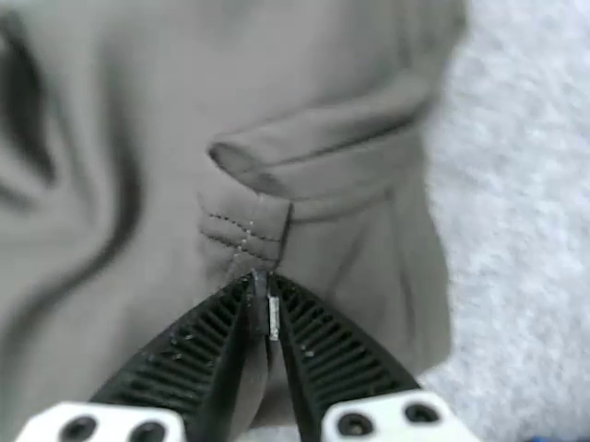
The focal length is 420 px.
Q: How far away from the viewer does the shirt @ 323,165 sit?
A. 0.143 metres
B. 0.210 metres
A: A
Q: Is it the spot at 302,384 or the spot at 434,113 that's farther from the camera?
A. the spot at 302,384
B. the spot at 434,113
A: B
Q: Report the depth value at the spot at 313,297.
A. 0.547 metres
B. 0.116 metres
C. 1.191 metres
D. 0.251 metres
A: B
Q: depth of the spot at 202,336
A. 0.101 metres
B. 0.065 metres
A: A
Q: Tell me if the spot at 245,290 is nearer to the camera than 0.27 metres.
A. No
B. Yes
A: B
